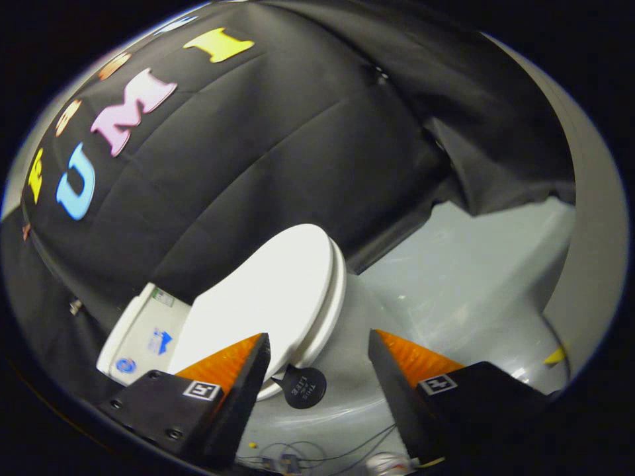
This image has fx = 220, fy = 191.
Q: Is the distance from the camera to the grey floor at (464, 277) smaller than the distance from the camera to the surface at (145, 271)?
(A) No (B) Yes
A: (B)
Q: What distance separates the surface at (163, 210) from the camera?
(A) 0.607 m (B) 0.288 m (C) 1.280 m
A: (A)
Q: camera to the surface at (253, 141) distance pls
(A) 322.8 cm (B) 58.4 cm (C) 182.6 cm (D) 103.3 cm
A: (B)
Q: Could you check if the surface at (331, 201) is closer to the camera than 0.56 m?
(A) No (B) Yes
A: (A)
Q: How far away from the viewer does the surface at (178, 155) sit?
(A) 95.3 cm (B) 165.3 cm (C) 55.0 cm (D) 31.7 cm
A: (C)
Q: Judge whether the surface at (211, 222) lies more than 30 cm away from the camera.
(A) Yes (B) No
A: (A)
